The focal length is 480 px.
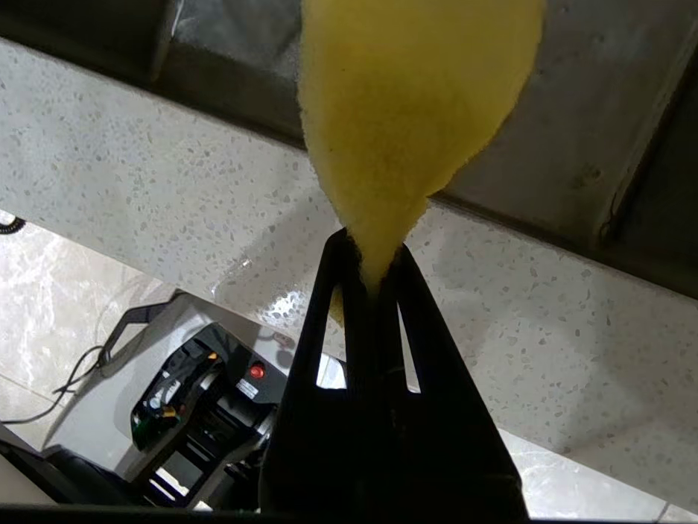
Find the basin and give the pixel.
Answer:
[601,105]

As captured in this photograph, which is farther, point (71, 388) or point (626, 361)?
point (71, 388)

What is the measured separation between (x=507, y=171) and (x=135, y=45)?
0.388 metres

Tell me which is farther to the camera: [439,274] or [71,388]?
[71,388]

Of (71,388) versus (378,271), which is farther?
(71,388)

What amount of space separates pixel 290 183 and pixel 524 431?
190 mm

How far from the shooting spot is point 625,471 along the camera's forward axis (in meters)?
0.265

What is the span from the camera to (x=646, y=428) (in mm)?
262

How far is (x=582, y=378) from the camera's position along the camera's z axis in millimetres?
264

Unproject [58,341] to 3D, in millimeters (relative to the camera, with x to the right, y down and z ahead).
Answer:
(-817, 223, 1297)

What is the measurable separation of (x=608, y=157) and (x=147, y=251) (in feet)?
1.281

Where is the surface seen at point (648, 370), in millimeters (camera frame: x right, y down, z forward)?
(157, 57, 260)

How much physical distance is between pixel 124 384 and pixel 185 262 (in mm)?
849

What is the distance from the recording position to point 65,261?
4.168ft

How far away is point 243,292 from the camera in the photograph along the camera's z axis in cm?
28.3

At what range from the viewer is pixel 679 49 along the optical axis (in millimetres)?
413

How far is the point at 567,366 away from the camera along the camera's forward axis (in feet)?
0.869

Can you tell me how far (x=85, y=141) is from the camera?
11.30 inches
